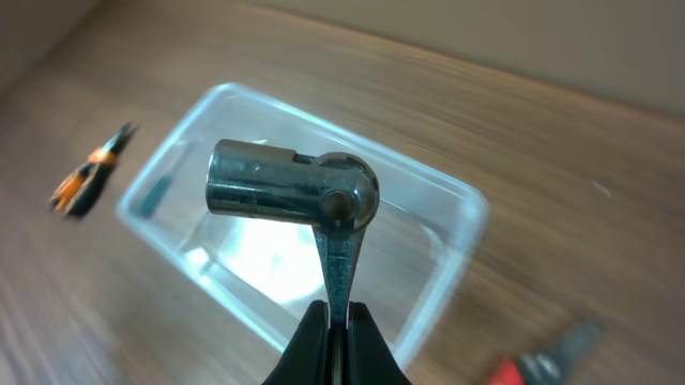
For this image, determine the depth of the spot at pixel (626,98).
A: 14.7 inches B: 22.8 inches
A

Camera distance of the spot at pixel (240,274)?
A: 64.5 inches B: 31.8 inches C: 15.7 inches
C

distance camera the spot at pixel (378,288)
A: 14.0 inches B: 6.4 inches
A

